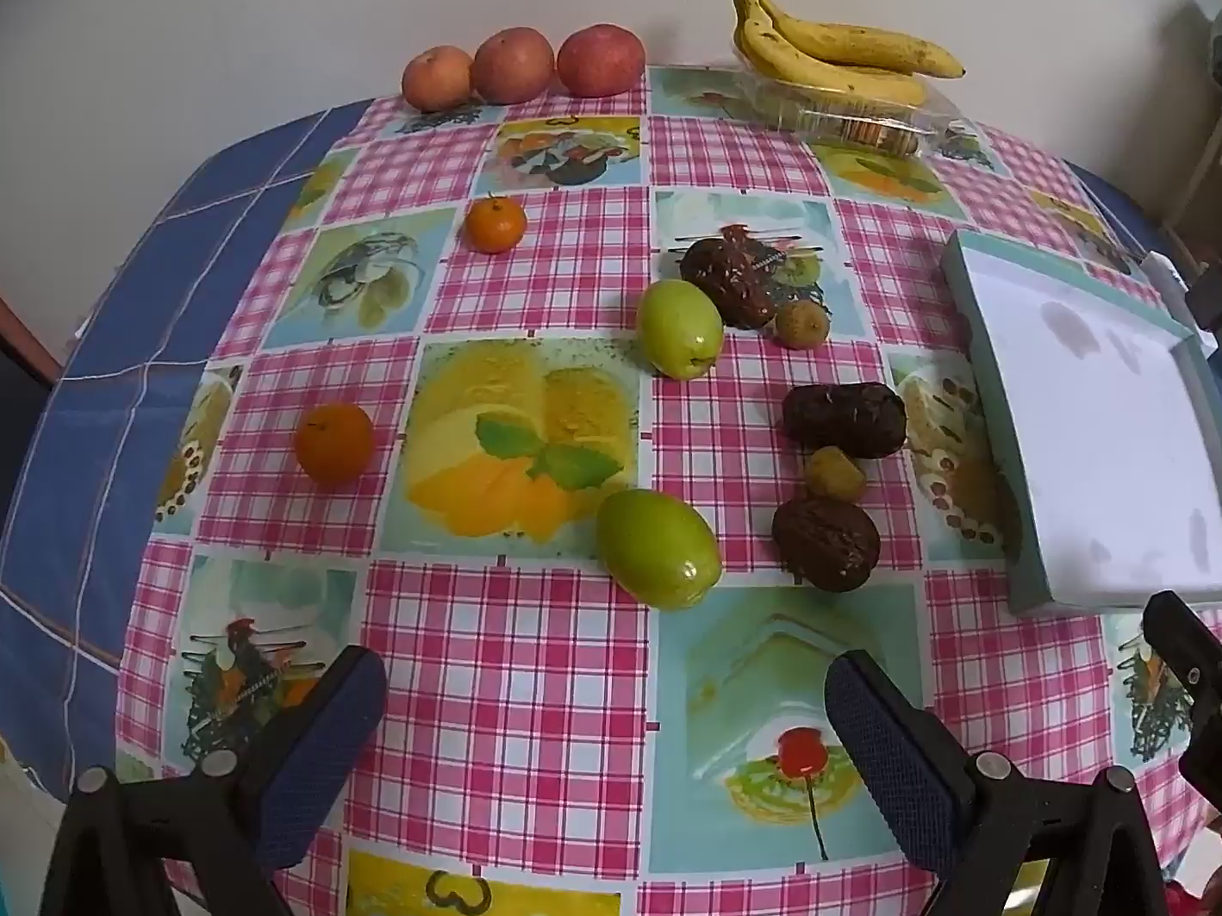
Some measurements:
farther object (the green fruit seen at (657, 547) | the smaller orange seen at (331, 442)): The smaller orange.
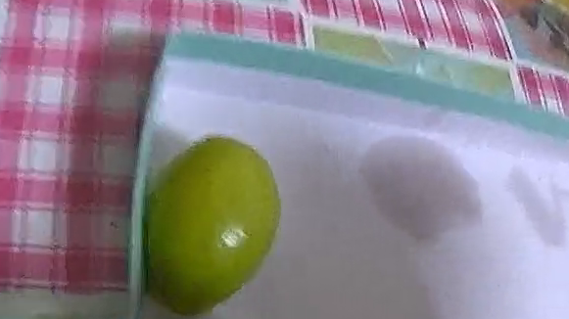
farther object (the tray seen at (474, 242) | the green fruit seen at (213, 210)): The tray.
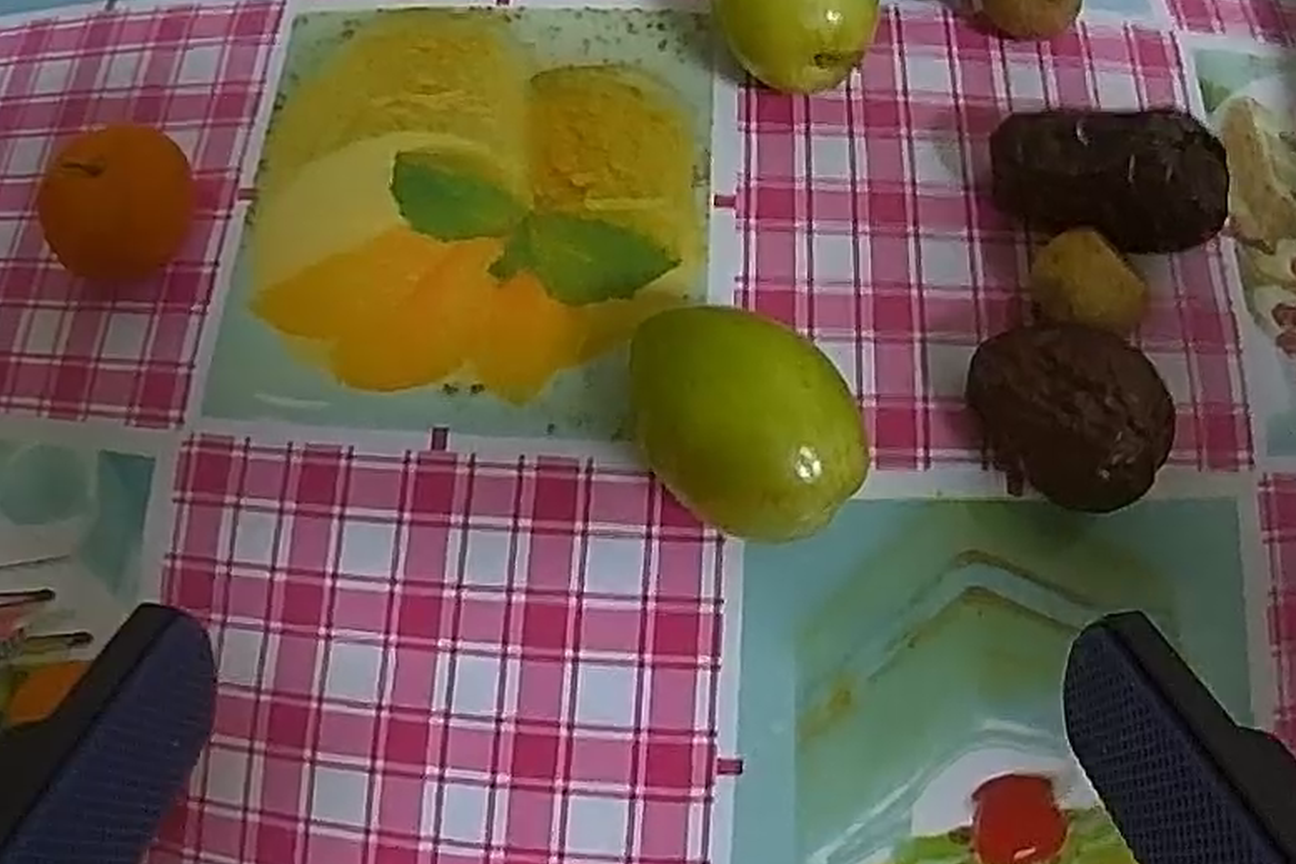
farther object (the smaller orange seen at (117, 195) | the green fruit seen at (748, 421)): The smaller orange.
